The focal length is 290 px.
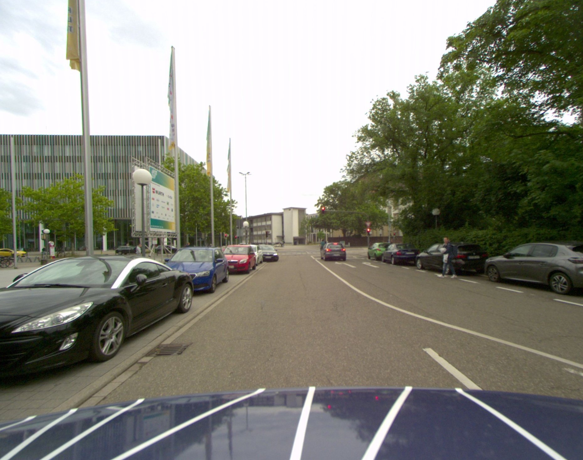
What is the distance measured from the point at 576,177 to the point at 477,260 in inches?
168

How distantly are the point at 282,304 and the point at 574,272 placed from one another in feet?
25.2

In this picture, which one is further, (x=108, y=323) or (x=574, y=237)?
(x=574, y=237)

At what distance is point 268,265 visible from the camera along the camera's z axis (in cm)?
2201

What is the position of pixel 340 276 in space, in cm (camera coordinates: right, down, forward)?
(234, 218, 1314)

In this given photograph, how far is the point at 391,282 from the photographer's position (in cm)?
1054

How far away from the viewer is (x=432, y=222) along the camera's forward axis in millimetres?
23174

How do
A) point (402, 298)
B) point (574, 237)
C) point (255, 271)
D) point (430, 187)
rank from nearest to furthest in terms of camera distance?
1. point (402, 298)
2. point (574, 237)
3. point (255, 271)
4. point (430, 187)

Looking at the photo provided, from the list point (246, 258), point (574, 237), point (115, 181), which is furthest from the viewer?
point (115, 181)

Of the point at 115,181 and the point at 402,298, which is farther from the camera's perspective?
the point at 115,181

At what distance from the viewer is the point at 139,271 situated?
5179 mm

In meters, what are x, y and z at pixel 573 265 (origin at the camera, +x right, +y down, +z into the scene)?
(7.42, 0.92, 6.89)

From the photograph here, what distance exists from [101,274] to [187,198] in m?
27.7

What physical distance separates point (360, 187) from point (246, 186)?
96.1 ft

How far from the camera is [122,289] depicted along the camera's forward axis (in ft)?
14.9

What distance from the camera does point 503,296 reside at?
7.60 meters

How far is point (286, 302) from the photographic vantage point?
7.95m

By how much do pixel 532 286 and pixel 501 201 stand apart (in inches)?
250

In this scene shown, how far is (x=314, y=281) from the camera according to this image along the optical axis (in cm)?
1184

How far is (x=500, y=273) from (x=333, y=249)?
13431 mm

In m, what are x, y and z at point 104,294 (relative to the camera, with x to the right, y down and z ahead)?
(-2.71, 0.96, 4.36)

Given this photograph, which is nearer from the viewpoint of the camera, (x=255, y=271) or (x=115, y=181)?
(x=255, y=271)

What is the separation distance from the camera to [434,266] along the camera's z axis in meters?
13.8
